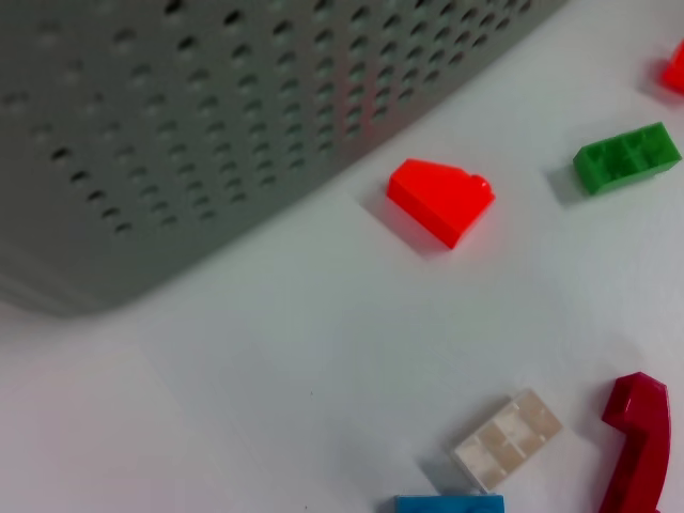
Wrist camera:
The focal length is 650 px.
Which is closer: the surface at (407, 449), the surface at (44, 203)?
surface at (44, 203)
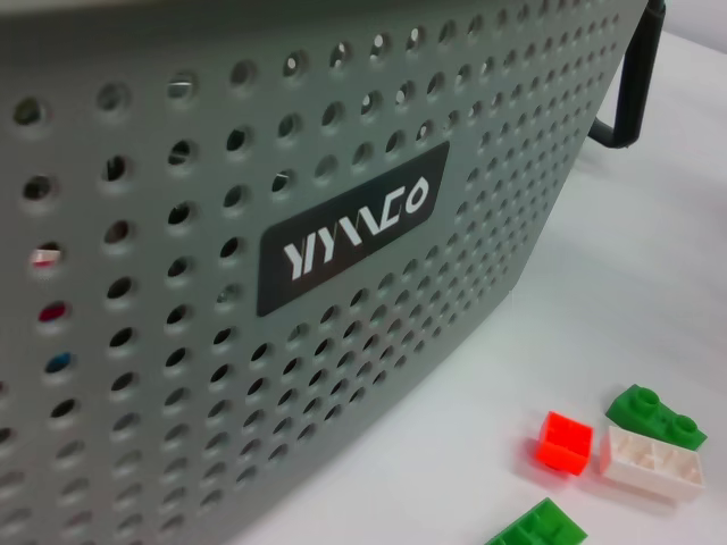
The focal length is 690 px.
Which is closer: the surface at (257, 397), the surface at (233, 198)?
surface at (233, 198)
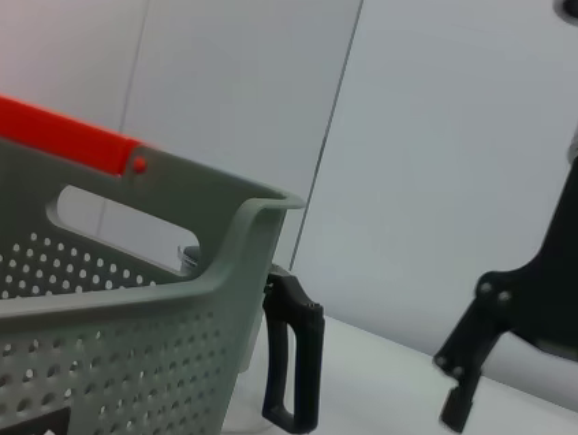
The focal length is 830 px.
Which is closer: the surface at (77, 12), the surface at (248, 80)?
surface at (77, 12)
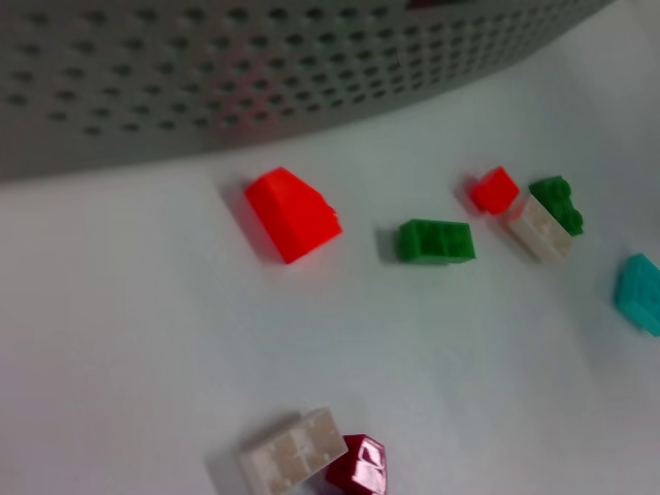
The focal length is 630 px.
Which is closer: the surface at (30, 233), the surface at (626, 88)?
surface at (30, 233)
